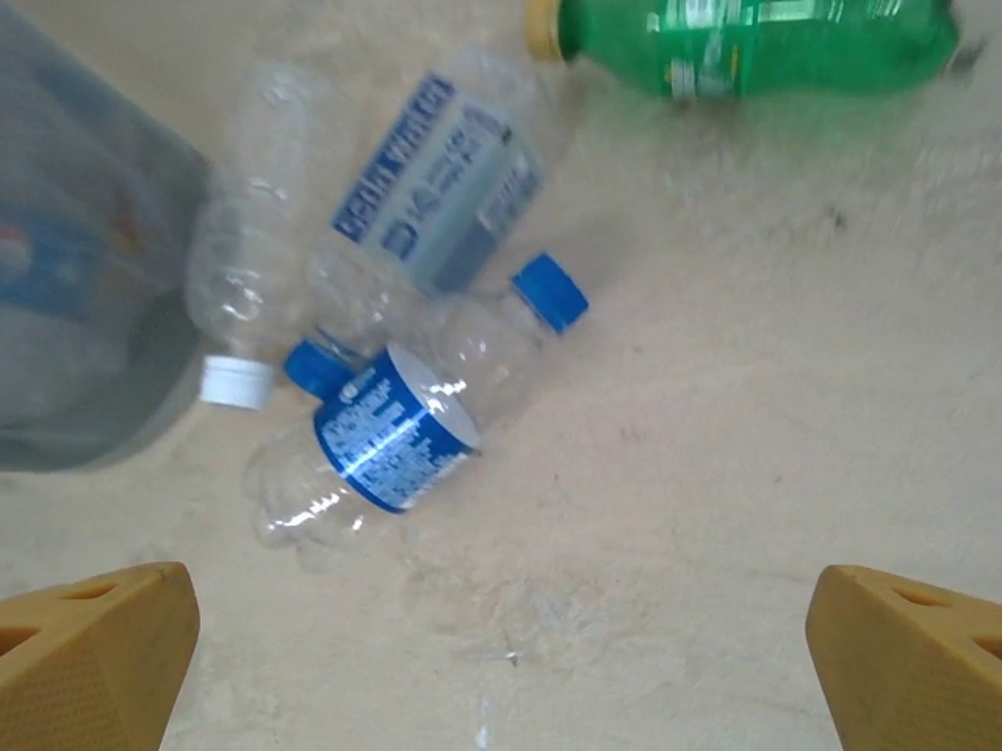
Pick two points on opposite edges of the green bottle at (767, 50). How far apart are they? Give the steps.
True size ~ 15.6 cm
Opposite edges: (533, 50), (955, 50)
Size in pixels = 955 - 533 = 422 px
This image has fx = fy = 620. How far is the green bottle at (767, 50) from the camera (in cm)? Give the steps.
Depth = focal length * true size / size in pixels = 620 * 15.6 / 422 = 22.9 cm
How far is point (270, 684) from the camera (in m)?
0.29
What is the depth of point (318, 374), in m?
0.26
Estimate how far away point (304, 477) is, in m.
0.23
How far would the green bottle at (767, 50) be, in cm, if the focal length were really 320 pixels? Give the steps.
Depth = focal length * true size / size in pixels = 320 * 15.6 / 422 = 11.8 cm
